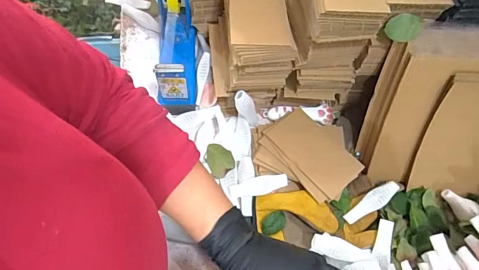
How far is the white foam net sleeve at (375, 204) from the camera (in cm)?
50.8
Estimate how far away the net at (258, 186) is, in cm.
52.2
